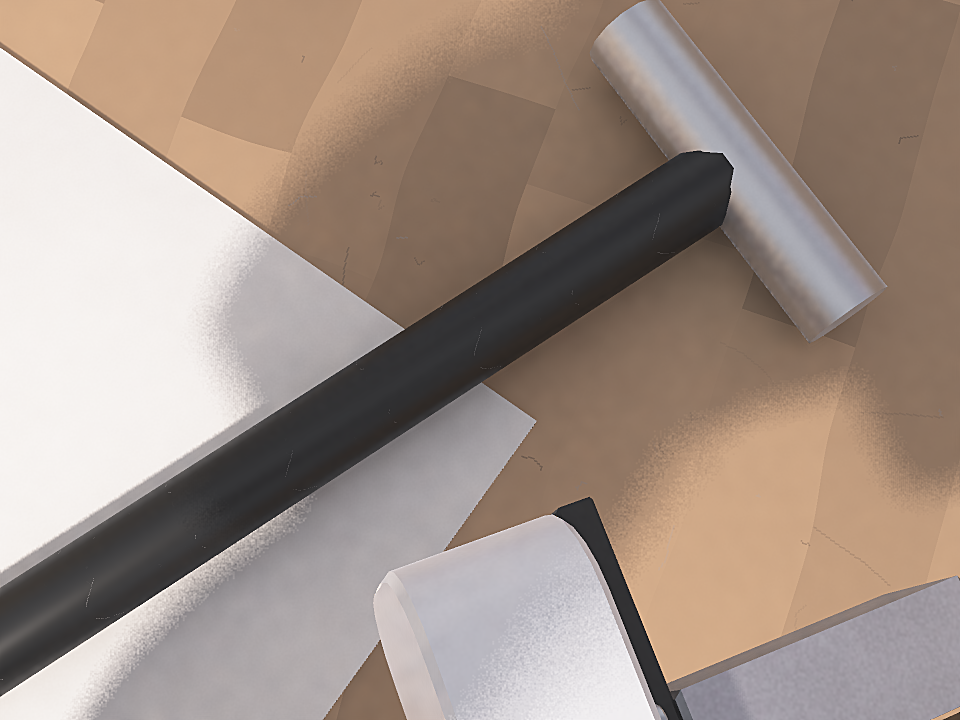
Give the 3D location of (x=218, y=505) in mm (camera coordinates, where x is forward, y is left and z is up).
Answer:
(322, 70, -39)

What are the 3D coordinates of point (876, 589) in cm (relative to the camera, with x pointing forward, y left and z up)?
(34.4, -11.3, -6.5)

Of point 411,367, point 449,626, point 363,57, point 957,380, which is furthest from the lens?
point 363,57

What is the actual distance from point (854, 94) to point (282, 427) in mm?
208

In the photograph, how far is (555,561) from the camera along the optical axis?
16.5 cm

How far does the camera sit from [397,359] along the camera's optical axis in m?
0.33

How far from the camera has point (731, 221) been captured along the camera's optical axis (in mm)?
351

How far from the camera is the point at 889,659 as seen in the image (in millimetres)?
177

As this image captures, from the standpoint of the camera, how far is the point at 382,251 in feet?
1.21

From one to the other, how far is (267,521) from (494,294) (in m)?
0.09

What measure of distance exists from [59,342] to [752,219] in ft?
0.68

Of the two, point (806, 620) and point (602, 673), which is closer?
point (602, 673)

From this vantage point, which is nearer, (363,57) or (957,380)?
(957,380)

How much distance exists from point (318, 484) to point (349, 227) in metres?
0.08

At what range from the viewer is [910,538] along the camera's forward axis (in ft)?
1.14

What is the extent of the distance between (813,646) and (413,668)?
2.29 inches

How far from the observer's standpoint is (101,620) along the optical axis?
320 mm

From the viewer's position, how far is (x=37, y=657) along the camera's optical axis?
12.46 inches

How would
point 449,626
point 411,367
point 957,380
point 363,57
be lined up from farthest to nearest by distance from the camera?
1. point 363,57
2. point 957,380
3. point 411,367
4. point 449,626

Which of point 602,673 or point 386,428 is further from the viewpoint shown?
point 386,428

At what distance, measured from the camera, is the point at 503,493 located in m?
0.35

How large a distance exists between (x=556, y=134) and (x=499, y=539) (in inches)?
9.08

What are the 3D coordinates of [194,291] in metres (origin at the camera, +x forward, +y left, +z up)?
(0.363, 0.086, 0.021)
